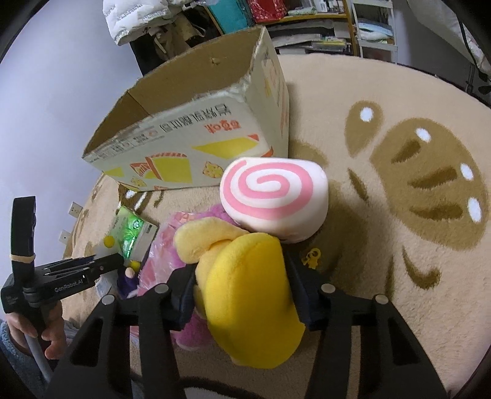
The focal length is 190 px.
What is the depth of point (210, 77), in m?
0.213
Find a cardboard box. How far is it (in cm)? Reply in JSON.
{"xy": [215, 106], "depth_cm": 10.1}
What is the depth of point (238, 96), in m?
0.093
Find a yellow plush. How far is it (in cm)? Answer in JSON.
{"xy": [242, 294], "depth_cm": 7.7}
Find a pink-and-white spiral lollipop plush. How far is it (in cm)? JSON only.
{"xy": [278, 197], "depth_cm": 12.0}
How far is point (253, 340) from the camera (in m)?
0.074
